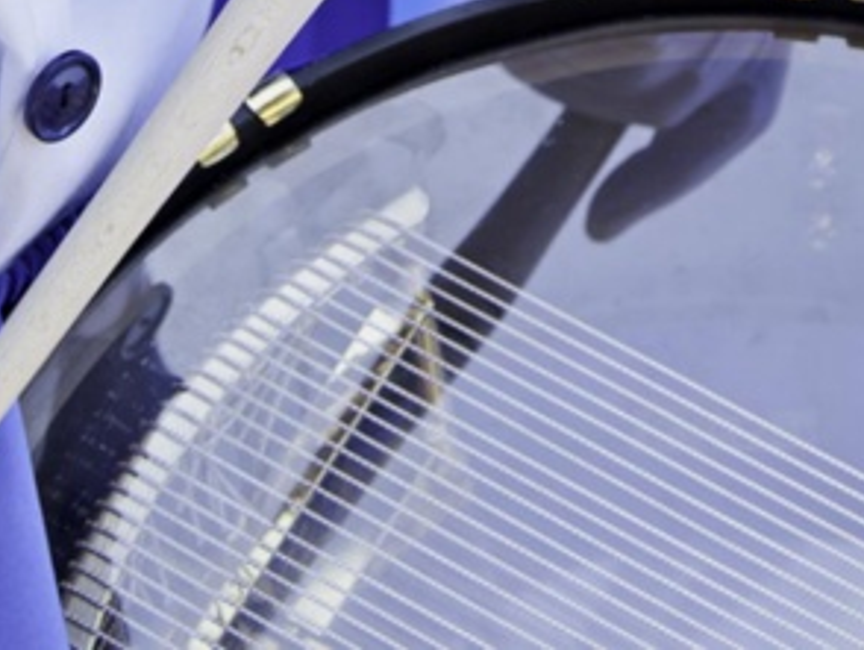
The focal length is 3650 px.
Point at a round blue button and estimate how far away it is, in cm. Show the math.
Location: (63, 98)
Edges: (39, 139), (89, 57)
Apparent size = sqrt((89 - 39)**2 + (139 - 57)**2) = 96 px
Real size ~ 2.8 cm
Depth = focal length * real size / apparent size = 3650 * 2.8 / 96 = 106.5 cm
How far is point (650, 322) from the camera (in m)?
1.09
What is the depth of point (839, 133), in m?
1.13
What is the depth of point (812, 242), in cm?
110.4
